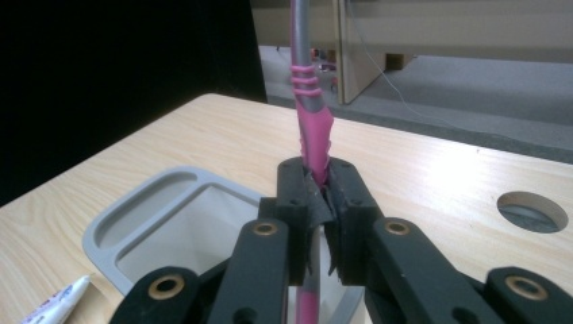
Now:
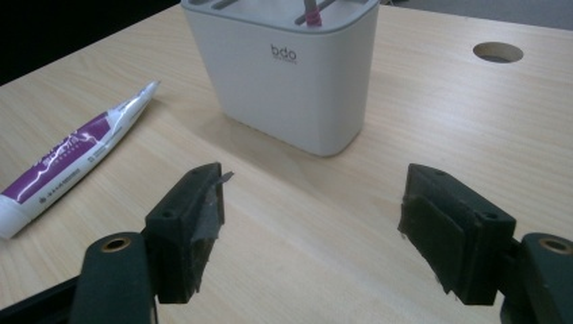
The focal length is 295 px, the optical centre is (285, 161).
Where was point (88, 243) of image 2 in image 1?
out of view
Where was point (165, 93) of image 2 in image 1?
hidden
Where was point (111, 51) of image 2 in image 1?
[66, 193]
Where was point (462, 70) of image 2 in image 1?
[490, 246]
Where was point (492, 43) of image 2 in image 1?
[519, 193]
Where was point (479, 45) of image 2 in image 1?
[504, 195]
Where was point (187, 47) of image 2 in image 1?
hidden
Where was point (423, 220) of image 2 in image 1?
on the gripper
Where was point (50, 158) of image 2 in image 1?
out of view
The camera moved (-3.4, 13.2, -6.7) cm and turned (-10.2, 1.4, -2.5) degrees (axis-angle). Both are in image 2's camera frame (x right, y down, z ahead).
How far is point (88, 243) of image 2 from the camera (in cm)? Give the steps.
Match in image 1: out of view, so can't triangulate
Estimated depth ≈ 22.3 cm
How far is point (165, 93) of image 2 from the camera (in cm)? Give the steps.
Match in image 1: hidden, so can't triangulate
Estimated depth ≈ 35.6 cm
